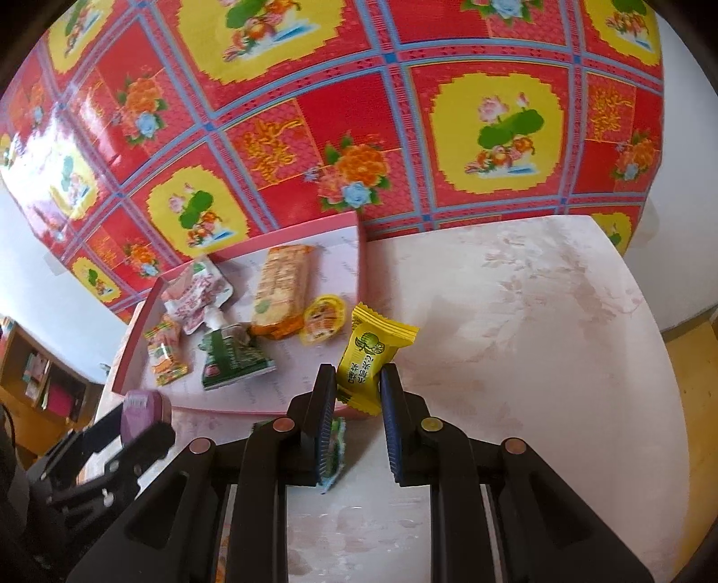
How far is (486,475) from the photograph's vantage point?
6.2cm

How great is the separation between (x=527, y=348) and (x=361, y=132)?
18.8 centimetres

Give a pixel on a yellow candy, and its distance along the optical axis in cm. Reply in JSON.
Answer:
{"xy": [369, 356], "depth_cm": 11.3}

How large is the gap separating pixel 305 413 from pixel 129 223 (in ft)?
1.028

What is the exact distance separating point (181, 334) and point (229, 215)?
136 millimetres

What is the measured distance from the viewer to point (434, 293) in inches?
7.79

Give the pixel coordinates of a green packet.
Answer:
(334, 453)

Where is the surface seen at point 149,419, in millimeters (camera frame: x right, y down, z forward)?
(-125, 71, 117)

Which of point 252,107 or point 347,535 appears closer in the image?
point 347,535

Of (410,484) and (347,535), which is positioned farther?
(347,535)

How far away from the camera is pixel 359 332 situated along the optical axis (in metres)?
0.117

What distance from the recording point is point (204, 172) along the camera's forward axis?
196 mm

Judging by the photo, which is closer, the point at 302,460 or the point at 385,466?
the point at 302,460

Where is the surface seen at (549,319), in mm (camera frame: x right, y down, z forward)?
(127, 13, 152)

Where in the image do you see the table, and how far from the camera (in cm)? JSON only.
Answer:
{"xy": [515, 314], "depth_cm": 16.5}

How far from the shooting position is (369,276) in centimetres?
22.7

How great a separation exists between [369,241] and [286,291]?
0.097 m

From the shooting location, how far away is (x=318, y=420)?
82 millimetres

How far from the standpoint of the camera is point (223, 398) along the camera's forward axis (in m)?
0.190

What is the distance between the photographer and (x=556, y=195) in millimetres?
197

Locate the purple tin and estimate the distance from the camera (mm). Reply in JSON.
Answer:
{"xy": [141, 411], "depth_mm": 121}
